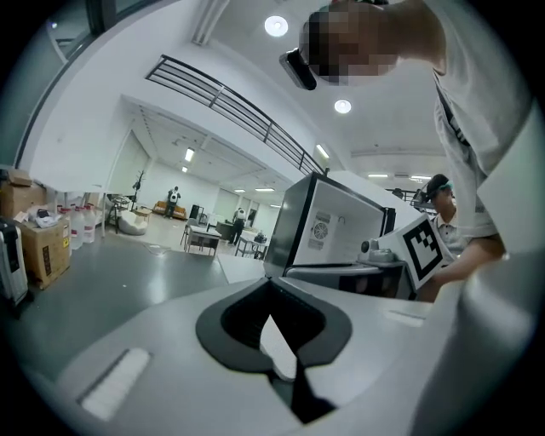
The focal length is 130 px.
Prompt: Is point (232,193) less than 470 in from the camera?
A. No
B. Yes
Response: B

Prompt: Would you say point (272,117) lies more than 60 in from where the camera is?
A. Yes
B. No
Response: A

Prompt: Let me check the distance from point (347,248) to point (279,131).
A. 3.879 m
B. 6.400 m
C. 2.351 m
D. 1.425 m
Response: A

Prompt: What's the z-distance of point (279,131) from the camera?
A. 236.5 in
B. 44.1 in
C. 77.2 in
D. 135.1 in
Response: D

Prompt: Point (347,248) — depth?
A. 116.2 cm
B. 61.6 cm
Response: B

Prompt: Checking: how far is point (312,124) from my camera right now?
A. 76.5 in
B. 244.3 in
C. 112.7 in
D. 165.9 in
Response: D

